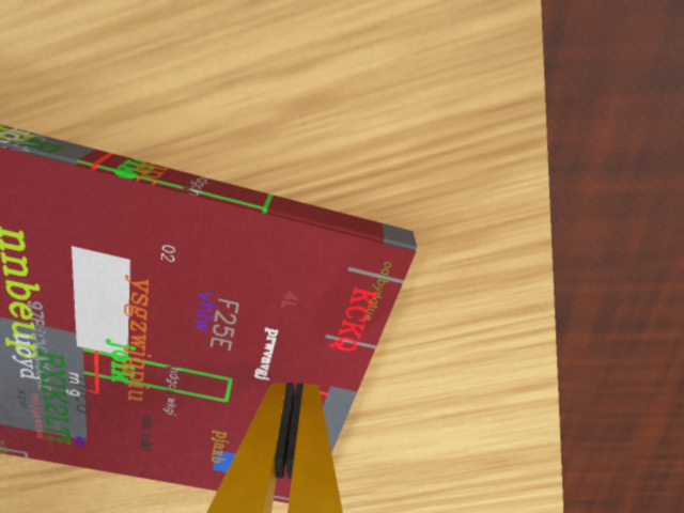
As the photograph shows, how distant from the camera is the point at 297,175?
112 millimetres

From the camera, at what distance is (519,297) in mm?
130

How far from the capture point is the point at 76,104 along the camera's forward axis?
4.10 inches

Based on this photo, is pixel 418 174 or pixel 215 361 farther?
pixel 215 361

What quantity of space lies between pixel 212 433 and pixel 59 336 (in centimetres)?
5.8

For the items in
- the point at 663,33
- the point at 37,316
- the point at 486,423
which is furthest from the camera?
the point at 486,423

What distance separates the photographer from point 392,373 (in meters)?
0.15

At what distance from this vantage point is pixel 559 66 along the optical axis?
9.8 cm

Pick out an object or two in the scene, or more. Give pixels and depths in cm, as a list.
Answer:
- book [172,310]: 12.3 cm

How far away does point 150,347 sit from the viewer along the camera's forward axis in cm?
13.1

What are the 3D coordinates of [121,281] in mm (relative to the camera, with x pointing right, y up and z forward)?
(-60, -7, 118)

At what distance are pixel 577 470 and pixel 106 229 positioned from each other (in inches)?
7.46

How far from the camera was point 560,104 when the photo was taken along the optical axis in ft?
0.34

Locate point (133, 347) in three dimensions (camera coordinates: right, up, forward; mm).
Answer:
(-63, -27, 131)

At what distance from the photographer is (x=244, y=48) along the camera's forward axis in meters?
0.10

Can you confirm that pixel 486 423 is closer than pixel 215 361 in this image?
No

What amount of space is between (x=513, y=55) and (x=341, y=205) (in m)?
0.05

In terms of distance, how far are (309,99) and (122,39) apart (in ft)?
0.14
